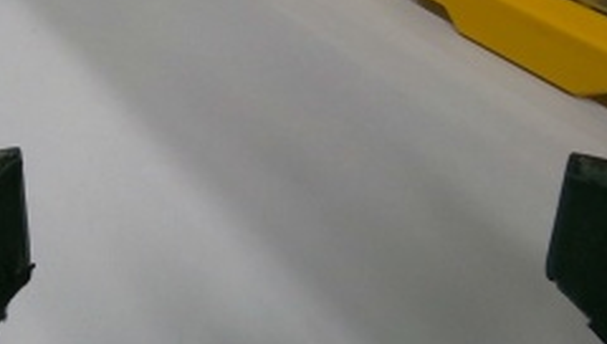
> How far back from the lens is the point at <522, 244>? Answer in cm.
17.2
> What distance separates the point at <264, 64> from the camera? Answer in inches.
8.4
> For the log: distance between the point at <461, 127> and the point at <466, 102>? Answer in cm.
1.2
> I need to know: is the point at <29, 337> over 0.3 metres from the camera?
No.
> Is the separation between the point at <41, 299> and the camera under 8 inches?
Yes.
